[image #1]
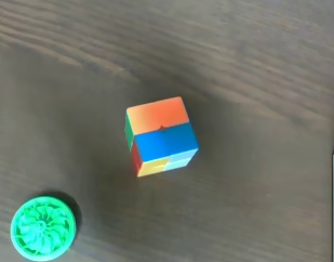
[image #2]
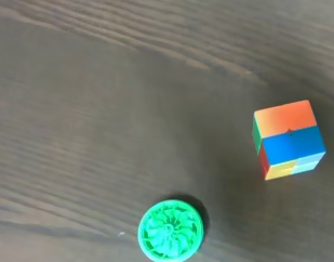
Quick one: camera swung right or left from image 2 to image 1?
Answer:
right
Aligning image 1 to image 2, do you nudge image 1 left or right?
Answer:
right
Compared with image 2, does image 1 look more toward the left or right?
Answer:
right
